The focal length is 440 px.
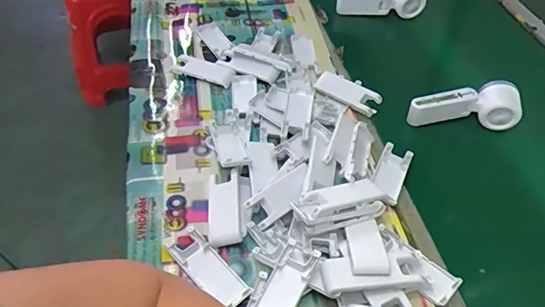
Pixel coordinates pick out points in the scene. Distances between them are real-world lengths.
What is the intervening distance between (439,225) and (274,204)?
228 millimetres

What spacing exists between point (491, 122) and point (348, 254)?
0.345 metres

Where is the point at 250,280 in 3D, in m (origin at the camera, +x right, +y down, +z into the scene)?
(-0.024, 0.137, 0.479)

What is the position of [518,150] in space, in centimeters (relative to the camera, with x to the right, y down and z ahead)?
(36.4, -0.4, 65.5)

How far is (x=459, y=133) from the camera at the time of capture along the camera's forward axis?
2.209 feet

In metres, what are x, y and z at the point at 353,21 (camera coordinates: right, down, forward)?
(0.167, -0.272, 0.908)

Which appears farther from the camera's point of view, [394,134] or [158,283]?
[394,134]

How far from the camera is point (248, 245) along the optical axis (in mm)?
510

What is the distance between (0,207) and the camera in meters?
1.528

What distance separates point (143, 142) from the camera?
1.986 ft

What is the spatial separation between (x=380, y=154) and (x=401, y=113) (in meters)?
0.100

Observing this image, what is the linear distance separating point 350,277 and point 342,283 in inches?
0.42

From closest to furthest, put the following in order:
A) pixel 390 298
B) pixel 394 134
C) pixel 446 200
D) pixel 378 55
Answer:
pixel 390 298 → pixel 446 200 → pixel 394 134 → pixel 378 55

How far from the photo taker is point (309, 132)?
1.970 ft

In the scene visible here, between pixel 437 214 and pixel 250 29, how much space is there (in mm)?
461

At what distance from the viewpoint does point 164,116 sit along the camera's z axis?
63.3 centimetres

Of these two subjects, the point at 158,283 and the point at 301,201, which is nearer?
the point at 158,283

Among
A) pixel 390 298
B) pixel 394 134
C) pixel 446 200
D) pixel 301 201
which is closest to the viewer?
pixel 390 298

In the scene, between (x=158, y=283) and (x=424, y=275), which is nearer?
(x=158, y=283)

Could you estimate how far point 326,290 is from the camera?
17.63 inches

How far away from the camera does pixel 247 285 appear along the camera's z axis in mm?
472

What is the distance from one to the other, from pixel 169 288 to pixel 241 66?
1.483ft

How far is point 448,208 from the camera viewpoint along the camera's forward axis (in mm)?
596
